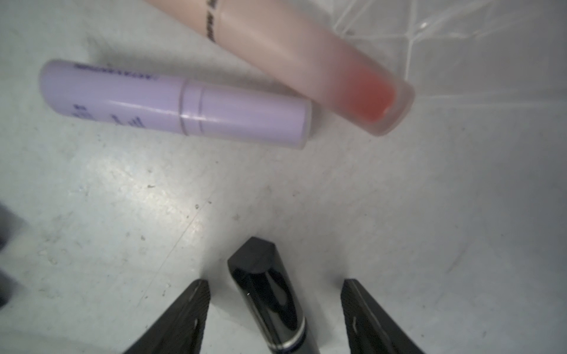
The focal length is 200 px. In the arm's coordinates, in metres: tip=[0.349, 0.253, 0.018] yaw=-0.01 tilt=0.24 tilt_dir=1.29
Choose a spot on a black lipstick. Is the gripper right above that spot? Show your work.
Black lipstick: pixel (270, 294)
Where the gripper would land: (276, 290)
Error right in the picture ≈ -0.004 m
Error up in the picture ≈ 0.013 m (measured in the arm's xy plane; from this camera angle, the point appears below the landing spot)
Picture right, in the arm's axes = (cos(yaw), sin(yaw)) = (cos(-0.01), sin(-0.01)) = (1.000, -0.010)
Picture up, in the arm's axes = (-sin(yaw), cos(yaw)) = (0.010, 1.000)
Move = error right × picture right + error up × picture up = -0.004 × (1.000, -0.010) + 0.013 × (0.010, 1.000) = (-0.004, 0.013) m
New position = tip + move = (0.349, 0.253) + (-0.004, 0.013) = (0.345, 0.266) m
Distance to move = √((-0.004)² + 0.013²) = 0.014 m
Lined up (within 0.02 m)? 0.014 < 0.02, so yes
